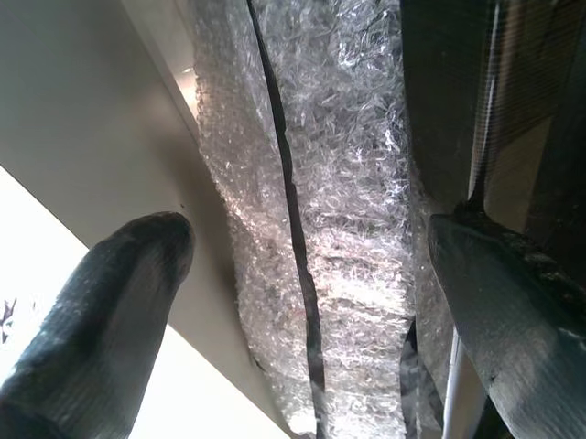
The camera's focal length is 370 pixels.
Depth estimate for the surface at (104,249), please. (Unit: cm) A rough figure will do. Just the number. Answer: 7
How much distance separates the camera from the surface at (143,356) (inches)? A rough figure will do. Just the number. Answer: 3
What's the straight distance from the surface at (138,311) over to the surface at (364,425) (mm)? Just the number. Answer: 224
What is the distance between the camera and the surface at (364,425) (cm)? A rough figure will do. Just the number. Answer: 24
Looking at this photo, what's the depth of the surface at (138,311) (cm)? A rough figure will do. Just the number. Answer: 7
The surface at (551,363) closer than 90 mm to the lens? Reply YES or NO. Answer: YES
